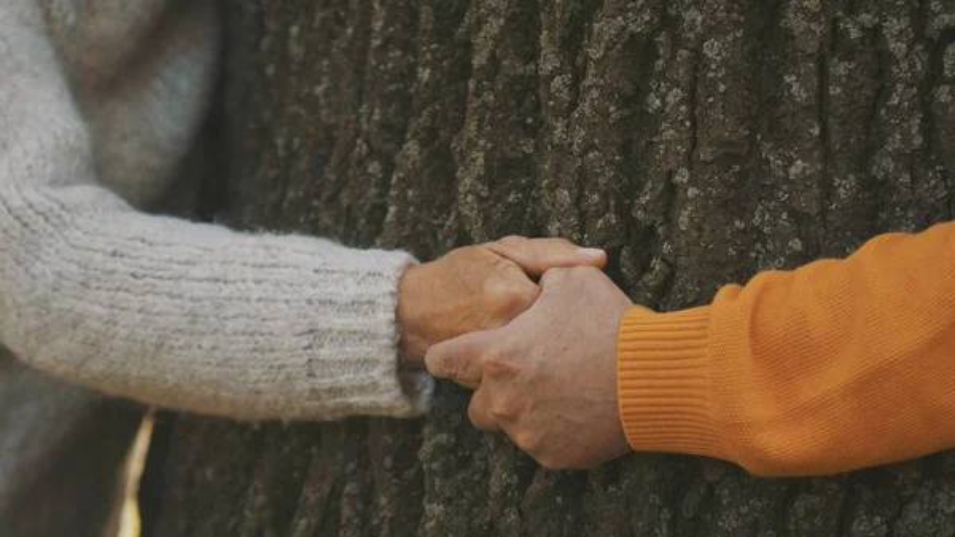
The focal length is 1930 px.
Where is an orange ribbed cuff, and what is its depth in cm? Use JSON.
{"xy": [667, 383], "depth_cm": 120.2}
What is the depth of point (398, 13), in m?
1.38
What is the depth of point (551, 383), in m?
1.23
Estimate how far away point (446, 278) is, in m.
1.29
